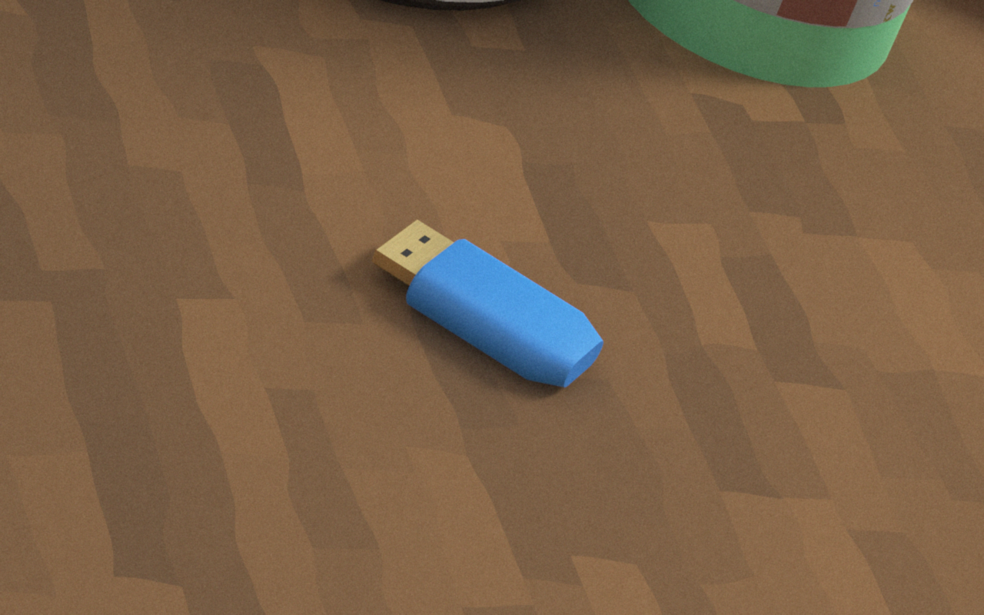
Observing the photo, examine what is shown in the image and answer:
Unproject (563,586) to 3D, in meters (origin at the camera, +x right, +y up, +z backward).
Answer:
(0.011, -0.045, -0.553)

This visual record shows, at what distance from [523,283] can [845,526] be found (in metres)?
0.070

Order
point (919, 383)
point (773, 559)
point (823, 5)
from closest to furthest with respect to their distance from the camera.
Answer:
point (773, 559)
point (919, 383)
point (823, 5)

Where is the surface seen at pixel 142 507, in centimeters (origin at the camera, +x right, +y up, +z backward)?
(-5.5, -3.1, -53.7)

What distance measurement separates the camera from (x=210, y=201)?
1.984 feet

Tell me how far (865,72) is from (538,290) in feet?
0.441

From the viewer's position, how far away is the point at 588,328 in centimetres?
59.6

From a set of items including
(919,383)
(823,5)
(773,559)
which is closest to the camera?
(773,559)

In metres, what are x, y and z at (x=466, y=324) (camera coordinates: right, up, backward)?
(-0.004, -0.003, -0.591)

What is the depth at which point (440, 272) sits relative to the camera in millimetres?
595

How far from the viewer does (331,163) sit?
62.5 centimetres

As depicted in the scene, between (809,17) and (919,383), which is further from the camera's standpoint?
(809,17)

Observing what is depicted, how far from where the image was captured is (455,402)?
58.1 cm

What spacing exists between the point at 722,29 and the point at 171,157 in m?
0.133

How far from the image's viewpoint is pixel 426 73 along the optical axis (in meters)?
0.658

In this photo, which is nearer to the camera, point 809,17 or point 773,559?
point 773,559

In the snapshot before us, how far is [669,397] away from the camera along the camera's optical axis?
0.601 metres

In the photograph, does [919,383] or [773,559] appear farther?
[919,383]

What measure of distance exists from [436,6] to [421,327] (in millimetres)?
100

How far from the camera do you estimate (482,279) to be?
597 mm

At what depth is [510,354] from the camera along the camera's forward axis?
589 mm

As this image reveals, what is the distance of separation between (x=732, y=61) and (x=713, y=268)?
2.79 inches

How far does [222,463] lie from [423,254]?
68 mm
